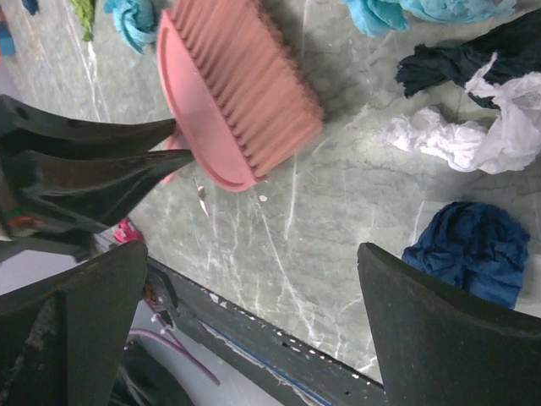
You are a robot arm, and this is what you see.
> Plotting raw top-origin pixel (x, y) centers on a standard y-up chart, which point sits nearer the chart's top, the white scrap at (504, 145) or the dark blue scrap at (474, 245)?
The dark blue scrap.
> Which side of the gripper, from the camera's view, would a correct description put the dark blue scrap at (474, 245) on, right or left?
Right.
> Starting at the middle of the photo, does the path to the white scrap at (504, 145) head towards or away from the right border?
Towards.
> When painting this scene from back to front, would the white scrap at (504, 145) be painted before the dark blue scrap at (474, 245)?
No.
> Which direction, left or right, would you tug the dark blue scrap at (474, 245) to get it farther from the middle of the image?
Right.
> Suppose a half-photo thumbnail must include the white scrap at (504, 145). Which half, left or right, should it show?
Right.
